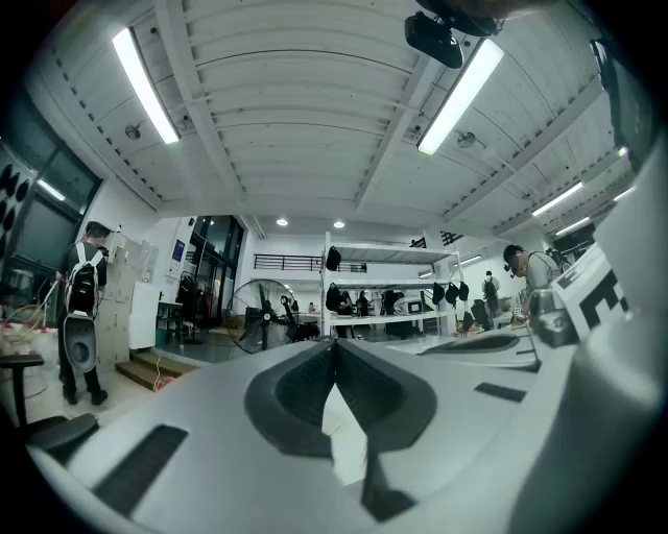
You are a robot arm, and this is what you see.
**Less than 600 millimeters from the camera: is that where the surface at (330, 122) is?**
no

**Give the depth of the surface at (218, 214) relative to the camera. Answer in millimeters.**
2307 millimeters

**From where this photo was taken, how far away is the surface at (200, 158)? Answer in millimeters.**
1461 millimeters

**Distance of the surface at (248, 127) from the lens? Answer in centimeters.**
125.1 centimeters

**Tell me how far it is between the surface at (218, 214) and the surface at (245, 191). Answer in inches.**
25.6 inches

